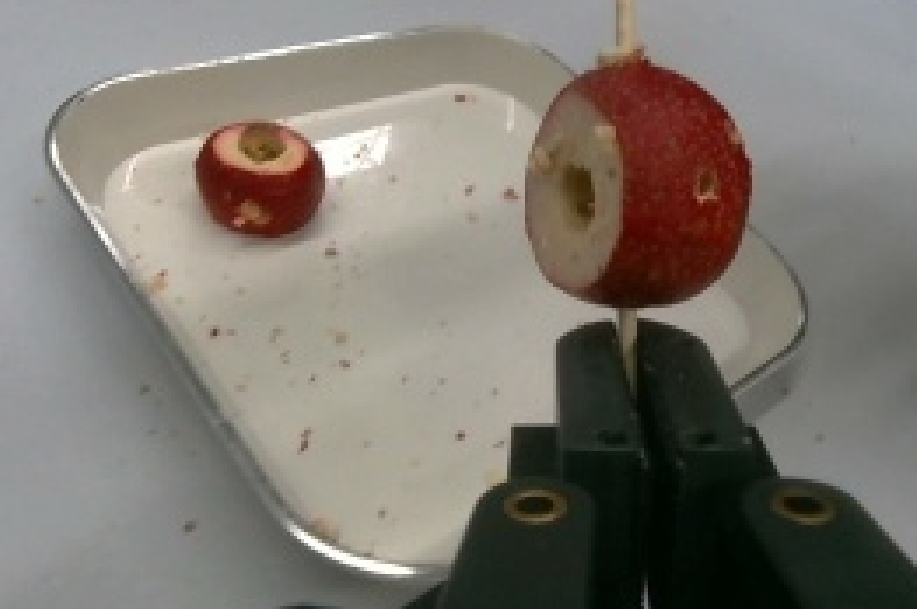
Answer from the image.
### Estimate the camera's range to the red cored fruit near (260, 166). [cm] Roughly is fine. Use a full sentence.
Along the camera's viewing axis, the red cored fruit near (260, 166) is 18 cm out.

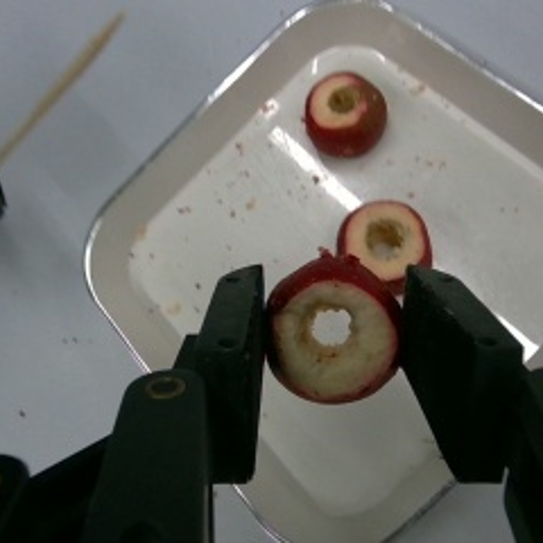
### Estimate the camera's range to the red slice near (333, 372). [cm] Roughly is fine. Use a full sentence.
Along the camera's viewing axis, the red slice near (333, 372) is 8 cm out.

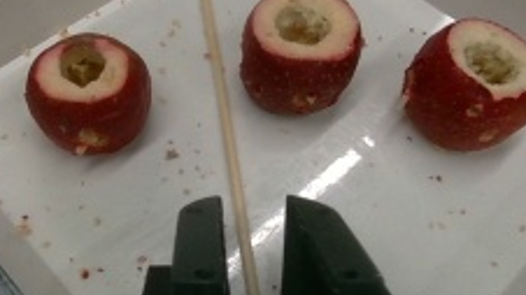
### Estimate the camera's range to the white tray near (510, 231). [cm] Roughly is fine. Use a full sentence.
Along the camera's viewing axis, the white tray near (510, 231) is 12 cm out.

